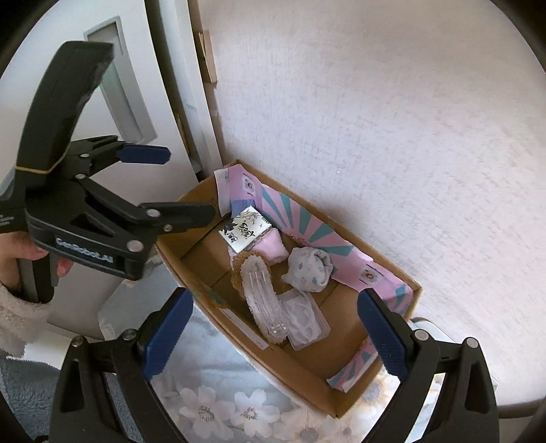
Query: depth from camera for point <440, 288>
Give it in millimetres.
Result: In this image, the depth of point <440, 288> is roughly 180 millimetres.
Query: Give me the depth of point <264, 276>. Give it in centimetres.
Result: From the viewpoint of this photo, point <264, 276> is 27.0 centimetres away.
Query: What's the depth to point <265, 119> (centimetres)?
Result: Point <265, 119> sits 24.7 centimetres from the camera.
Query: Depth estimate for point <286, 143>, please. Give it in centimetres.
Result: Measured from the camera, point <286, 143> is 24.8 centimetres away.
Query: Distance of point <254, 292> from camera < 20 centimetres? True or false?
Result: false
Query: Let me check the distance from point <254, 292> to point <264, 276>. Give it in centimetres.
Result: A string stretched from point <254, 292> to point <264, 276> would measure 2.6 centimetres.
